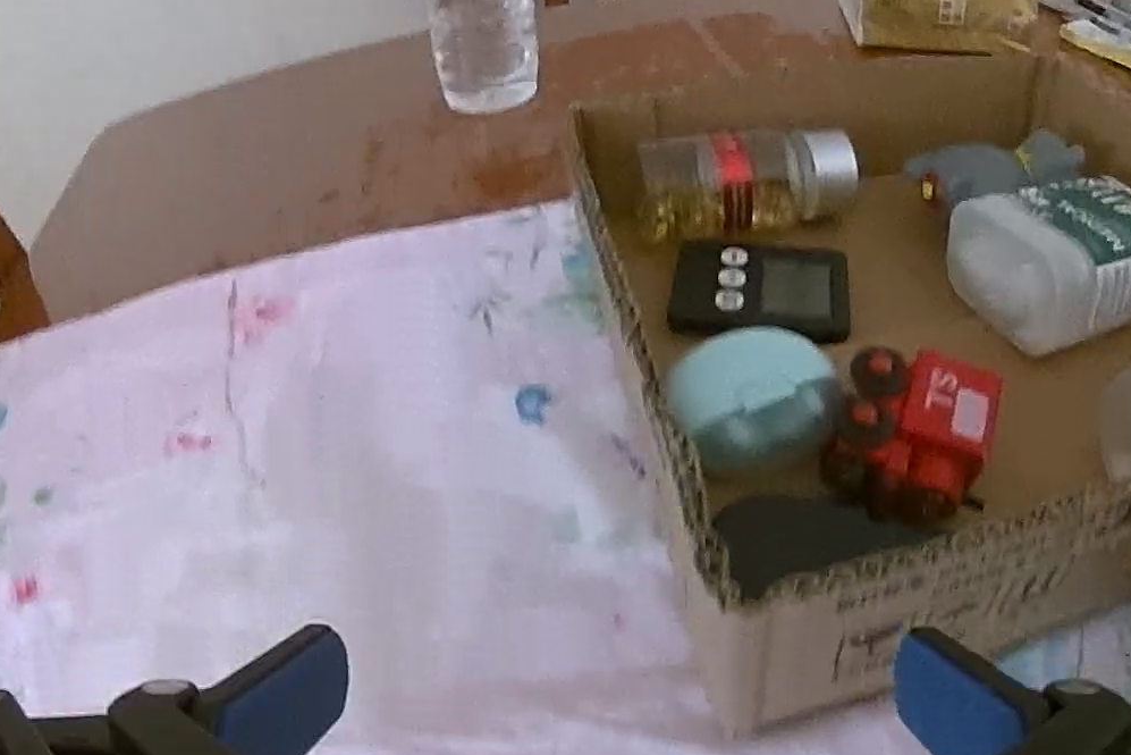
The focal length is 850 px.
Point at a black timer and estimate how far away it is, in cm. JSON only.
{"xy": [728, 283], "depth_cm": 31.6}
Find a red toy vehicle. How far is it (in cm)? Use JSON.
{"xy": [917, 426], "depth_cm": 23.8}
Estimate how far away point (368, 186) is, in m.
0.438
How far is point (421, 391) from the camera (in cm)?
32.1
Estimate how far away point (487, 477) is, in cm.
29.1
